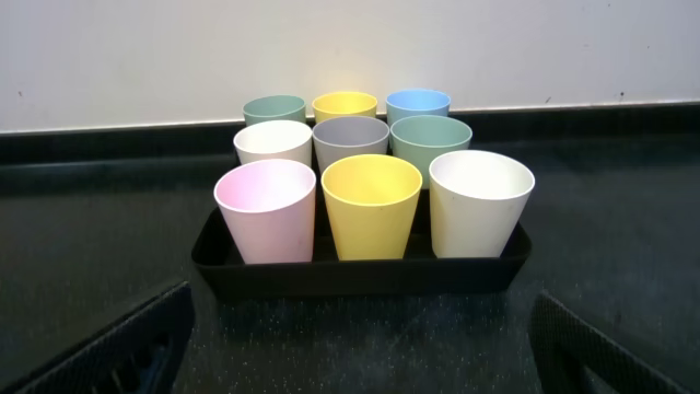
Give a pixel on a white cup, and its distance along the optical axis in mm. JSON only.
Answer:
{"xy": [480, 203], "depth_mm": 238}

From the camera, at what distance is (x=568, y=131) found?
18.75 inches

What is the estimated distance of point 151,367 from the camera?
83 mm

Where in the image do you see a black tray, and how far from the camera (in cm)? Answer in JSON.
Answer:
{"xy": [361, 278], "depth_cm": 27.0}

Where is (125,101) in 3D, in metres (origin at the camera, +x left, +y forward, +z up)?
(0.293, 0.476, 0.131)

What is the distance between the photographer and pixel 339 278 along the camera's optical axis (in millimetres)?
270

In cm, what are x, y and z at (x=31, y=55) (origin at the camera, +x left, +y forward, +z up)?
(39.5, 44.6, 18.1)

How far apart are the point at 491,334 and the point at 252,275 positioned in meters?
0.178

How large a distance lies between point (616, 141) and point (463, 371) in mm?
436

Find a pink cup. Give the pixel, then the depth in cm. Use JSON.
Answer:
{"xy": [265, 211], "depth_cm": 23.8}

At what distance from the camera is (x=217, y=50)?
0.442 meters

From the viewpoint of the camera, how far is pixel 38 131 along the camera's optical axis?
0.489m

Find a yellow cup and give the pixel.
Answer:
[371,205]

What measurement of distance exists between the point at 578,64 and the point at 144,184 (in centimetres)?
57.2

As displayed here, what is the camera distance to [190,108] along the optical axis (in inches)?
18.93

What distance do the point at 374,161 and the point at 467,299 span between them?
132 mm

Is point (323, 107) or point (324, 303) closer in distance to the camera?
point (324, 303)

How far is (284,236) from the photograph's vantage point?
25.7 cm

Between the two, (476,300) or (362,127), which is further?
(362,127)

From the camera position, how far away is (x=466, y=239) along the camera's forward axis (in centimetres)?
26.1

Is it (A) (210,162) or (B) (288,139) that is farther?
(A) (210,162)
